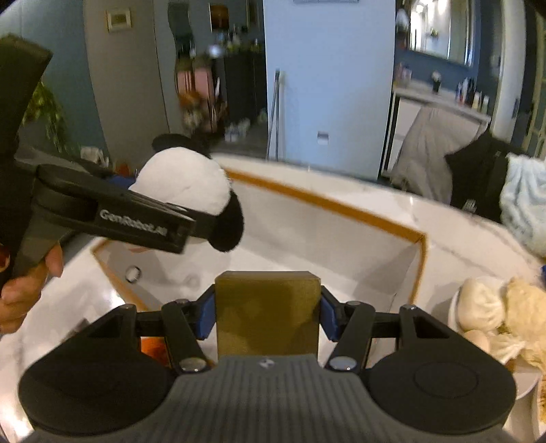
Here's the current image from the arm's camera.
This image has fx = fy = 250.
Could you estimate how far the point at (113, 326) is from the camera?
About 2.8 inches

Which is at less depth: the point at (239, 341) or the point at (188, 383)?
The point at (188, 383)

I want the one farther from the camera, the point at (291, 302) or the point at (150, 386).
The point at (291, 302)

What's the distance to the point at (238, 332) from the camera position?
About 4.2 inches

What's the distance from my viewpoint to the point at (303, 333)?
About 4.3 inches

